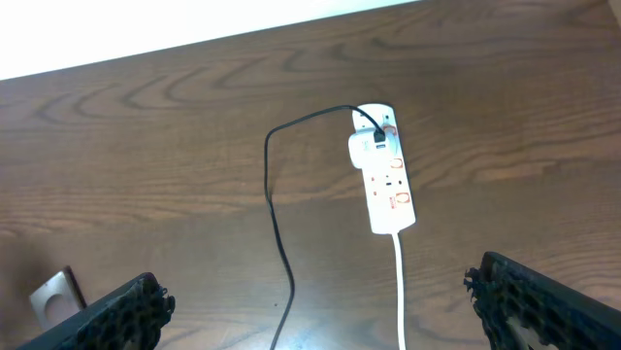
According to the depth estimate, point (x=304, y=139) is 0.544 meters from the camera.
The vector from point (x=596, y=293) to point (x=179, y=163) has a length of 0.660 meters.
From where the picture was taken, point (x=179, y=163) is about 0.569 meters away.
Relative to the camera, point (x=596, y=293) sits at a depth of 0.419 meters.
